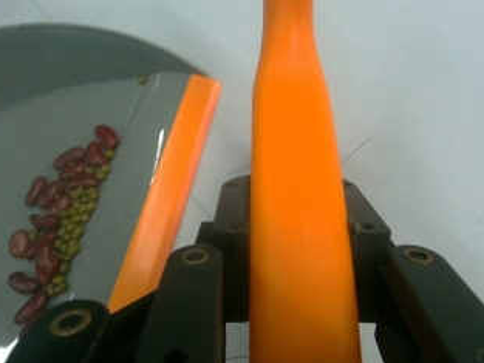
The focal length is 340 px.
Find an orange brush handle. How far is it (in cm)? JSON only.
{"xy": [303, 301], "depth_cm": 6.9}
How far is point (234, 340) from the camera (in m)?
0.119
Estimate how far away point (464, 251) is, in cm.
13.9
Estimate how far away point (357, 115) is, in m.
0.170
